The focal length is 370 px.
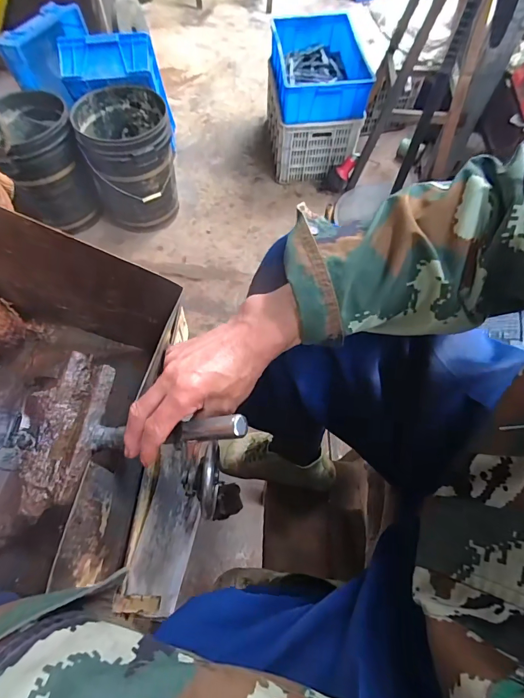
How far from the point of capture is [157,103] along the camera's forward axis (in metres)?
1.61

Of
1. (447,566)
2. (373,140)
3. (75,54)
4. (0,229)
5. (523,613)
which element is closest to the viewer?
(523,613)

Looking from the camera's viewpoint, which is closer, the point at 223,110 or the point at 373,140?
the point at 373,140

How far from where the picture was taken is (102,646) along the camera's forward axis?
0.17 meters

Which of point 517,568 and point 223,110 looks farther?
point 223,110

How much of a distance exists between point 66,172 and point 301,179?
1066 mm

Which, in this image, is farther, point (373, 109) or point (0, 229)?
point (373, 109)

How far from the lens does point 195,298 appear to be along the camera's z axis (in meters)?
1.55

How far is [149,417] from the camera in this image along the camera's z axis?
0.31m

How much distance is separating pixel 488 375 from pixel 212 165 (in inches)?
79.43

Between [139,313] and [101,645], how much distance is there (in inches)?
15.74

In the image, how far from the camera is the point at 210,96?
2.36 meters

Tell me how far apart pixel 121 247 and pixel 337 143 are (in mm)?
1097

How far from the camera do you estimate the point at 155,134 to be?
1416 millimetres

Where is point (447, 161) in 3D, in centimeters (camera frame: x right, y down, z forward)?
(84.5, -85.5, 185.9)

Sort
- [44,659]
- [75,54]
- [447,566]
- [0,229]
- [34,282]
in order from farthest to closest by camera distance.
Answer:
[75,54], [34,282], [0,229], [447,566], [44,659]

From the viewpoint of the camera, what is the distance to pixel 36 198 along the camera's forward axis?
1511 mm

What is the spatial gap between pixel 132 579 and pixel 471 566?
0.33 m

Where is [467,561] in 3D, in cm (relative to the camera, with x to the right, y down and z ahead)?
(14.6, 15.4, 26.6)

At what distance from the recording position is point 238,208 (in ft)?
6.09

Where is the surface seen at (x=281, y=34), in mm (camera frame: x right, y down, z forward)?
(79, -1428, 1837)

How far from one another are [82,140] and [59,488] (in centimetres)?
145.7

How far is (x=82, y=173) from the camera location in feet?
4.96
